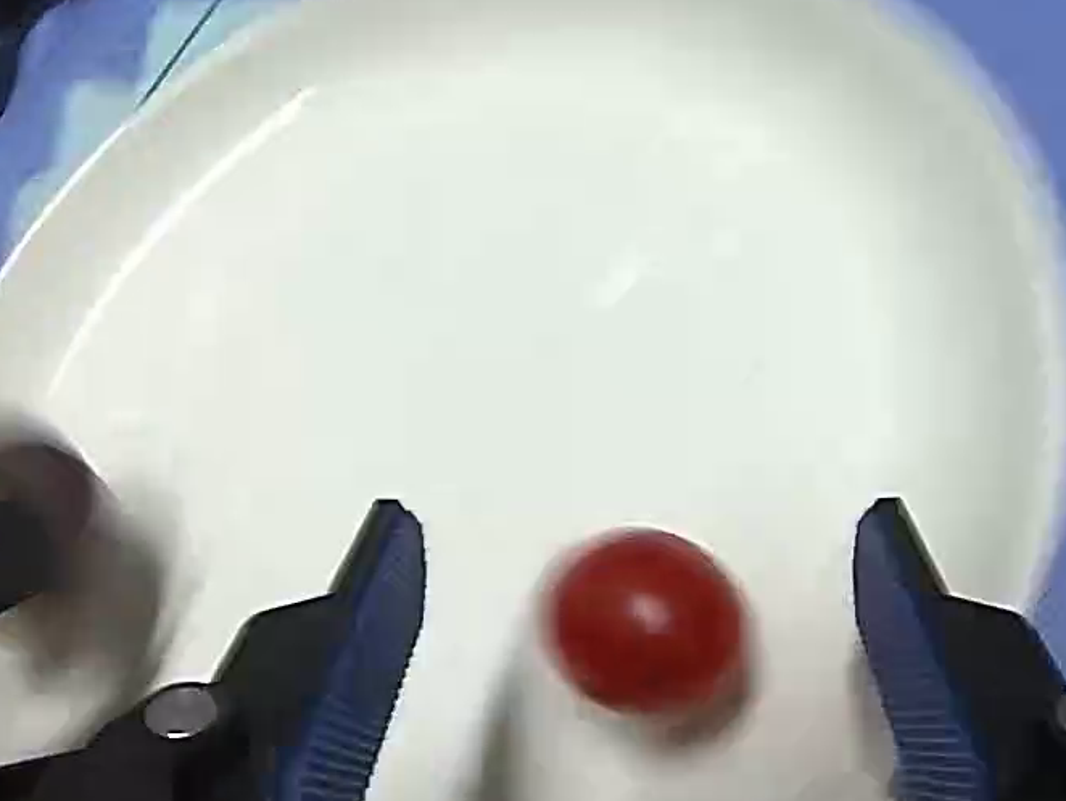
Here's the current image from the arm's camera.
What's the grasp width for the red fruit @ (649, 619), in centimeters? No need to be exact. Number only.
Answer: 3
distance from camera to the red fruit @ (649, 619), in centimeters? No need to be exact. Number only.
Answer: 13
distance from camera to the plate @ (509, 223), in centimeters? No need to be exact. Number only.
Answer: 23
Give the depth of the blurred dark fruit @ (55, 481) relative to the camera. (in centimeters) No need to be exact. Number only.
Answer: 18
